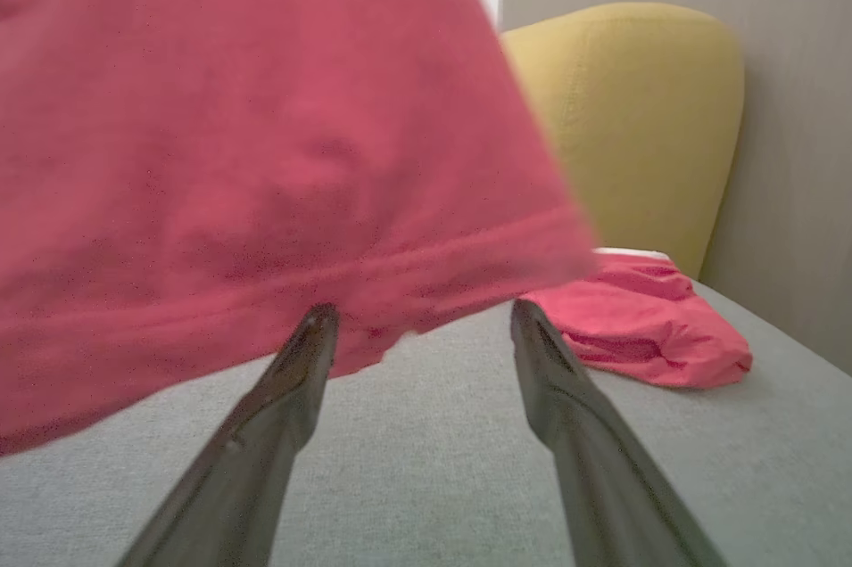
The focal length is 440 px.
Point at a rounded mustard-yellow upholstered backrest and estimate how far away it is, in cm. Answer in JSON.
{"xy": [629, 66], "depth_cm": 57.2}
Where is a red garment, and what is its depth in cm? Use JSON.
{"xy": [645, 332], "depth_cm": 30.8}
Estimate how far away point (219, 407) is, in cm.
27.4
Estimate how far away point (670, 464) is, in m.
0.245
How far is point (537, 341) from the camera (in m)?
0.091
